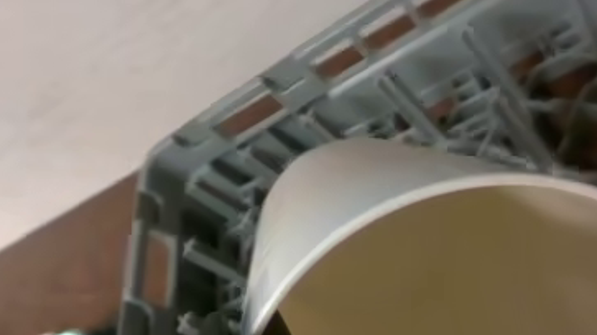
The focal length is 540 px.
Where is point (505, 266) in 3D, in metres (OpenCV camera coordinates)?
(0.050, 0.024, 0.138)

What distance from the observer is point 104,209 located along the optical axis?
2.133 feet

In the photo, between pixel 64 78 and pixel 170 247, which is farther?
pixel 64 78

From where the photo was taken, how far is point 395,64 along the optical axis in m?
0.375

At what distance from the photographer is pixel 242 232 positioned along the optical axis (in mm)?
449

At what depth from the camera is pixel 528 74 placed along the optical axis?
0.350 m

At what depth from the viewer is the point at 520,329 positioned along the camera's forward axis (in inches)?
5.44

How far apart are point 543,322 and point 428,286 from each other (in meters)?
0.027

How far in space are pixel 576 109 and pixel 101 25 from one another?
37.8 centimetres

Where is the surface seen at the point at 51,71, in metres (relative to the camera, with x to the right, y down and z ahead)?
(-0.247, -0.097, 0.507)

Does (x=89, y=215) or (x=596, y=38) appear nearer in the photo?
(x=596, y=38)

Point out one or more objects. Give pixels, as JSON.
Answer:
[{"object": "white cup", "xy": [369, 245]}]

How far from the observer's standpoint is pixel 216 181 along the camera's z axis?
462 mm

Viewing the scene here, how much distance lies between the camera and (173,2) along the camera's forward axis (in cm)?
45.3

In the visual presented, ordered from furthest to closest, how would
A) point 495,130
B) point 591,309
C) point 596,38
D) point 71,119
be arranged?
point 71,119
point 495,130
point 596,38
point 591,309

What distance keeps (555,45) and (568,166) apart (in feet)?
0.270

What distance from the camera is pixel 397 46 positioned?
0.367 m

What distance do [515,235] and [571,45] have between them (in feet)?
0.818
